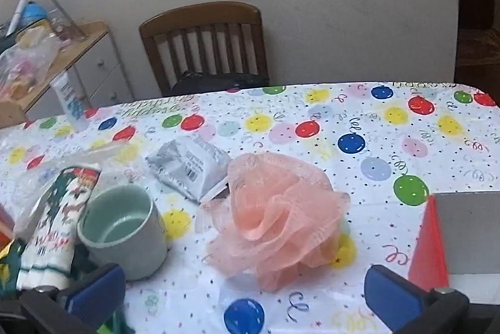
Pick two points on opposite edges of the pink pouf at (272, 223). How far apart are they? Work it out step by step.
True size ≈ 11.3 cm
Edges: (255, 276), (294, 157)
Size in the image = √((294 − 255)² + (276 − 157)²) = 125 px
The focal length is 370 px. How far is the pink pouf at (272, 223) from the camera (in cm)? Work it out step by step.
Depth = focal length × true size ÷ size in the image = 370 × 11.3 ÷ 125 = 33.4 cm
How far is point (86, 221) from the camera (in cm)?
36.6
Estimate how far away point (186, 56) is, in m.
1.267
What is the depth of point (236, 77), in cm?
120.3
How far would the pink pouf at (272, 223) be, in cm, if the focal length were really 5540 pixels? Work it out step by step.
Depth = focal length × true size ÷ size in the image = 5540 × 11.3 ÷ 125 = 500.8 cm
